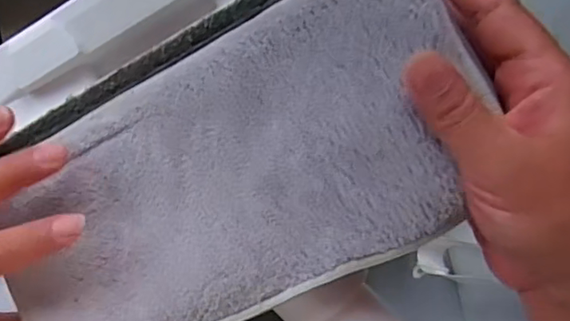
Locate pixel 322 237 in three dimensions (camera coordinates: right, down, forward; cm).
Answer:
(1.4, 3.3, 24.9)

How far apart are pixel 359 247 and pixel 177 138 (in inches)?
3.64

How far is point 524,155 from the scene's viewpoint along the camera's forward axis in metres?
0.227

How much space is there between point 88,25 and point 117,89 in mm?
37

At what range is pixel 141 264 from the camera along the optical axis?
0.252m

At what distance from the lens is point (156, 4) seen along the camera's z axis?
0.267 meters

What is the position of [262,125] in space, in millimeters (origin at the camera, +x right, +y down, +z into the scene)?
(-12, -15, 250)

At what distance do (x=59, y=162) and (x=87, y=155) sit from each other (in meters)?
0.023

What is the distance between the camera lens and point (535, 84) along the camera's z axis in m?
0.242

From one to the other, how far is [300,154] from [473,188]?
0.224 feet

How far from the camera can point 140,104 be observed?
25.4 cm

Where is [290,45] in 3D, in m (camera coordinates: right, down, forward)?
(0.000, -0.051, 0.252)

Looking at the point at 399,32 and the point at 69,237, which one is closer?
the point at 69,237

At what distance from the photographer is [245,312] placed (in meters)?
0.253

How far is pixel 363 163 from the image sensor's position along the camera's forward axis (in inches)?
9.75

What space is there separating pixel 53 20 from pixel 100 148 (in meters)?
0.072

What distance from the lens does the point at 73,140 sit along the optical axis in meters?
0.256

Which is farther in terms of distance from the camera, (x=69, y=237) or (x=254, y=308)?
(x=254, y=308)

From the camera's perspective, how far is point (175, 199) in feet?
0.825

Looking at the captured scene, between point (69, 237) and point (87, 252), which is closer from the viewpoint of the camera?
point (69, 237)

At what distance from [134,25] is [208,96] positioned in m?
0.057
